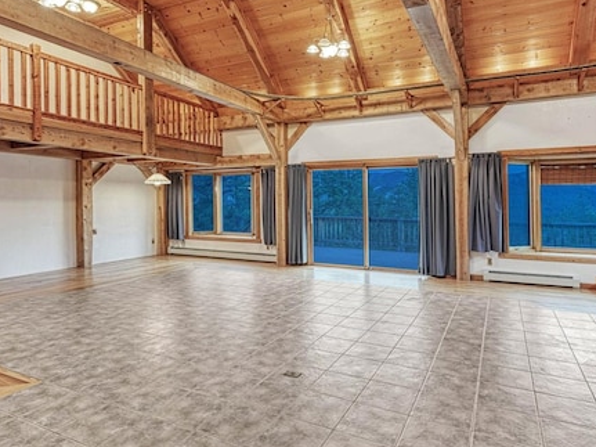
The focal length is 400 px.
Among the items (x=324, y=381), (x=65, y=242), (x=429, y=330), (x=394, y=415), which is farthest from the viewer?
(x=65, y=242)

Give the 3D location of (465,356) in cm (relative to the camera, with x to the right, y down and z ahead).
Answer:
(148, 117, 350)

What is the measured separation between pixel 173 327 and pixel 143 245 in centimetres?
657

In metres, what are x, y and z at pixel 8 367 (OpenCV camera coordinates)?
(-2.38, 1.19, 3.35)

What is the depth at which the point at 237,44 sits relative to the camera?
7.64 meters

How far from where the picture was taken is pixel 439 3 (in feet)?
12.1

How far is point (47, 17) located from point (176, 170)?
6994 mm

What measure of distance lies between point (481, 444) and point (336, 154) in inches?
260

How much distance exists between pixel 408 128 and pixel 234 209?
483cm

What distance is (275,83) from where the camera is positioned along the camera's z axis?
8.01 m

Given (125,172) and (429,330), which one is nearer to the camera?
(429,330)

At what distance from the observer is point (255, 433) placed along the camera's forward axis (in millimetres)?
2352

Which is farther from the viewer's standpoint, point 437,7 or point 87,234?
point 87,234

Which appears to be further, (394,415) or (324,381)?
(324,381)

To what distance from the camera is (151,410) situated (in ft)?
8.63

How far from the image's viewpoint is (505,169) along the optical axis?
266 inches

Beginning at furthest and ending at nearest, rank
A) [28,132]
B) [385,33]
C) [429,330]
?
[385,33] > [28,132] > [429,330]

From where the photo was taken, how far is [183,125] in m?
8.81

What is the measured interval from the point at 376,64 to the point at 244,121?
339 cm

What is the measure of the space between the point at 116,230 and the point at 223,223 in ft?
8.26

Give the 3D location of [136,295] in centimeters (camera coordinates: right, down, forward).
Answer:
(-239, 106, 597)

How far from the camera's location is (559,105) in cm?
633

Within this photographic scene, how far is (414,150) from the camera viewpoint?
7.47 meters
